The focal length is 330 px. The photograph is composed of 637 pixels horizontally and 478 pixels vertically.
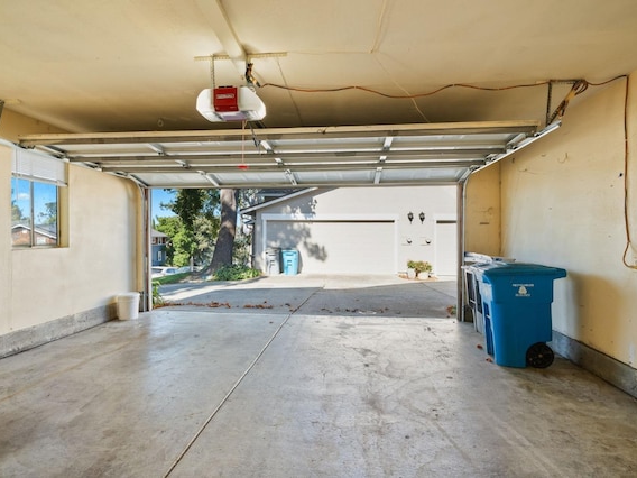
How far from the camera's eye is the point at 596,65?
2.81 meters

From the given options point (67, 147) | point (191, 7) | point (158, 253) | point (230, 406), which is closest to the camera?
point (191, 7)

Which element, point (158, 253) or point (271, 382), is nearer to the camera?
point (271, 382)

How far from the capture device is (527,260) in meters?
4.66

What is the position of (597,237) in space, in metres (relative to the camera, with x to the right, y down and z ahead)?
(2.84, -0.02, 3.34)

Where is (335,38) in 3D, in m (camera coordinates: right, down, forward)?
(0.13, -1.50, 2.45)

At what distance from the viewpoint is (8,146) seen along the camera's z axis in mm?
3842

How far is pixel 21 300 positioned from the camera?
4016 millimetres

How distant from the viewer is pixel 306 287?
9.71m

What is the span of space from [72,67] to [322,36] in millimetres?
2245

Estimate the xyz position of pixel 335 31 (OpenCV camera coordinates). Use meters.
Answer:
(0.13, -1.50, 2.37)

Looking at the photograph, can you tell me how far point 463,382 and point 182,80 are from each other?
3.99m

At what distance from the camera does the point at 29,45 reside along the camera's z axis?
8.35ft

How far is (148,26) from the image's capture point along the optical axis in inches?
91.1

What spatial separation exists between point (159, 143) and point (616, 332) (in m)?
5.12

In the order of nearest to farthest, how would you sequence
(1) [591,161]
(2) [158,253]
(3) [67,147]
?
(1) [591,161]
(3) [67,147]
(2) [158,253]

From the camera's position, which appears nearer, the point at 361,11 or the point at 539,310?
the point at 361,11

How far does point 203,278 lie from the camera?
41.5 feet

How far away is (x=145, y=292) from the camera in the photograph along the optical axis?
20.8ft

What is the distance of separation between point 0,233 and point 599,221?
649 centimetres

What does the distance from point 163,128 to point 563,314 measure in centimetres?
564

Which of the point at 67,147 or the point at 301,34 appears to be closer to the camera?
the point at 301,34

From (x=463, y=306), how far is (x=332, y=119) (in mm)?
3806
